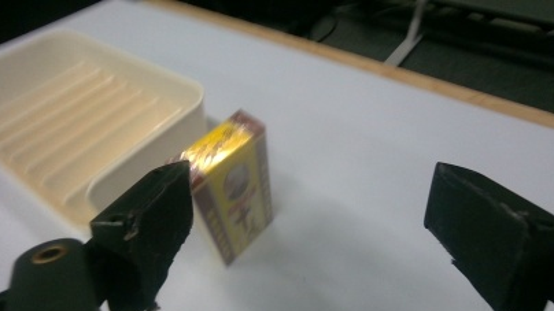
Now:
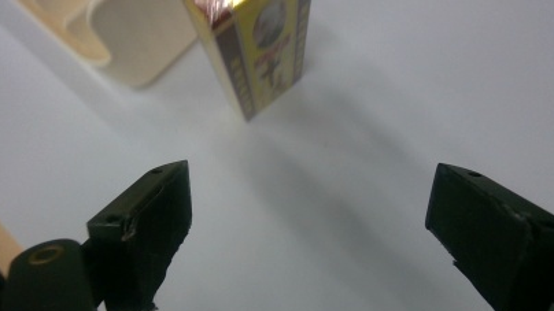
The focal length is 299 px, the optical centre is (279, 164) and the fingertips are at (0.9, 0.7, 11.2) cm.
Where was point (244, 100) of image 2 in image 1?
[222, 246]
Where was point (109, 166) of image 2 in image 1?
out of view
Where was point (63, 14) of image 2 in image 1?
[65, 192]
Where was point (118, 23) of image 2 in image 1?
[111, 193]
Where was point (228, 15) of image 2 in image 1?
[200, 179]
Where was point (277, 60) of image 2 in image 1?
[248, 208]
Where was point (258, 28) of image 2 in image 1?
[227, 185]
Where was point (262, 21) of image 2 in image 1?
[230, 179]
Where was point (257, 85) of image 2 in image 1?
[232, 231]
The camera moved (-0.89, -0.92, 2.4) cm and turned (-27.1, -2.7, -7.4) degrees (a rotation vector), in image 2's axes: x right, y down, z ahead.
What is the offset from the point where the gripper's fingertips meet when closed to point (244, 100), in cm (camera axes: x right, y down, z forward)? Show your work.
Match in image 1: (222, 246)
Lens distortion: small
Without the rotation = (222, 246) rotated by (27.1, 2.7, 7.4) degrees = (236, 95)
Shift in x = 236 - 244 = -8 px, too small to triangulate
Depth by eye ≈ 20.2 cm
Right of the camera = (x - centre x) · depth / focal length = (244 - 279) · 20.2 / 299 = -2.4 cm
Down from the camera = (y - centre y) · depth / focal length = (100 - 164) · 20.2 / 299 = -4.3 cm
From the fingertips = (right, down, depth) - fingertips = (-2.4, -4.3, 20.2) - (0.9, 0.7, 11.2) = (-3.3, -5.0, 9.0) cm
If I closed now, would that point be between the fingertips? no
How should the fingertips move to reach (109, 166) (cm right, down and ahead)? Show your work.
Match in image 1: out of view, so can't triangulate
Depth by eye ≈ 23.2 cm
Right of the camera = (x - centre x) · depth / focal length = (109 - 279) · 23.2 / 299 = -13.2 cm
Down from the camera = (y - centre y) · depth / focal length = (166 - 164) · 23.2 / 299 = 0.2 cm
From the fingertips = (right, down, depth) - fingertips = (-13.2, 0.2, 23.2) - (0.9, 0.7, 11.2) = (-14.1, -0.5, 12.0) cm
If I closed now, would that point be between the fingertips? no
